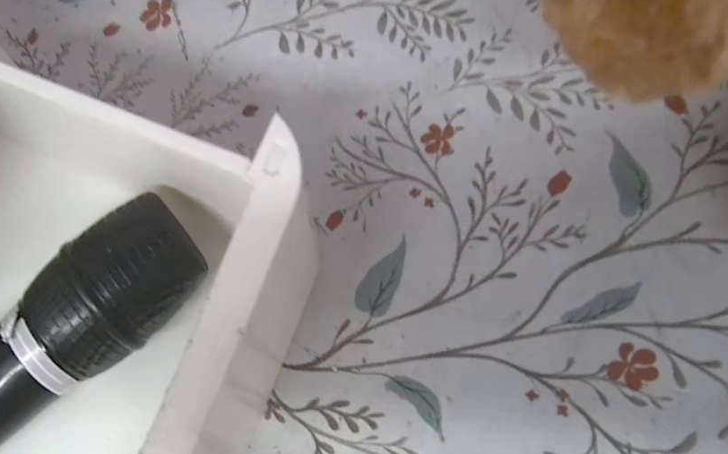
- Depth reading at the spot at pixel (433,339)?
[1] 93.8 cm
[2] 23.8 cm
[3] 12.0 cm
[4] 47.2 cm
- 2
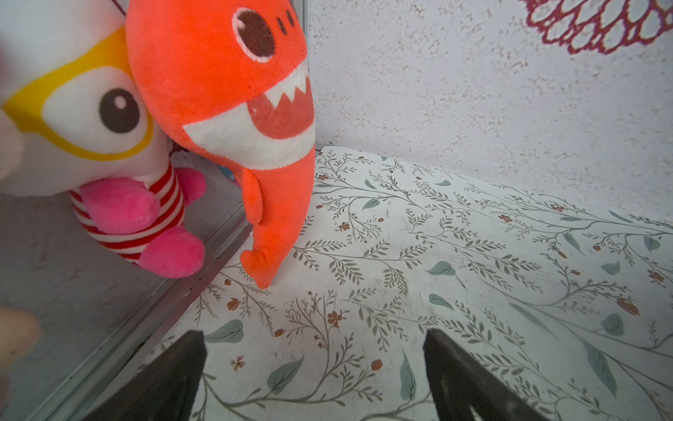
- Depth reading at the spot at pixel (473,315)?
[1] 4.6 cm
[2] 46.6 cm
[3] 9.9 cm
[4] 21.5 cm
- 4
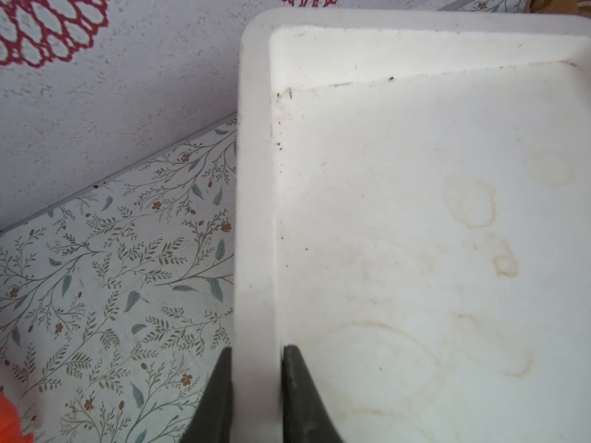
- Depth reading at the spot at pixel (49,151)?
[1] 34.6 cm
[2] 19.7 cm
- 1
